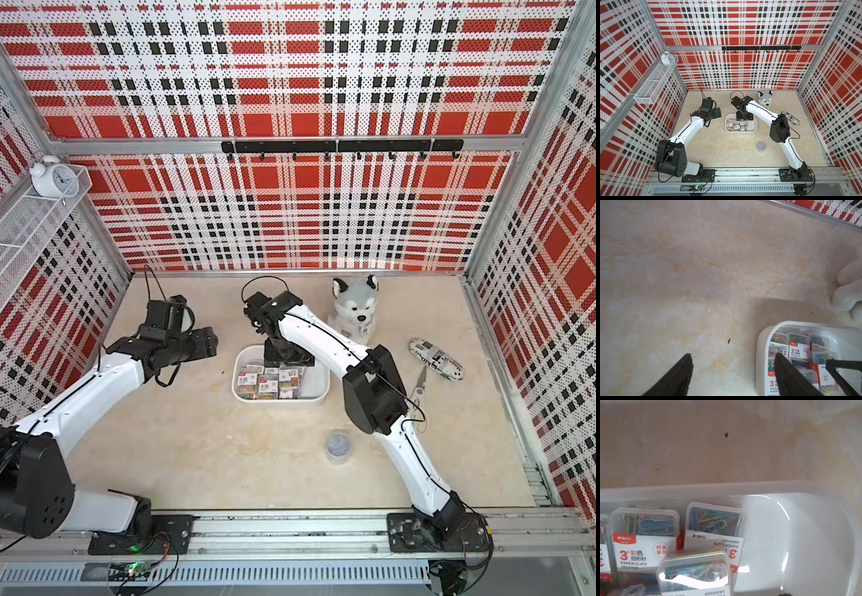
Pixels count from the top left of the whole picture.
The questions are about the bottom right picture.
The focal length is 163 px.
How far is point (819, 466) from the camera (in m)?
0.152
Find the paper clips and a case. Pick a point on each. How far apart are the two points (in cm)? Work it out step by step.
Paper clips: pixel (644, 537), depth: about 12.9 cm
Case: pixel (696, 574), depth: about 11.8 cm
Difference across the image: about 4.9 cm
Depth difference = 12.9 - 11.8 = 1.1 cm
Straight-line distance = sqrt(difference across the image^2 + depth difference^2) = sqrt(4.9^2 + 1.1^2) = 5.0 cm
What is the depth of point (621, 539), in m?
0.129
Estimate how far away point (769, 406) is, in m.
0.135
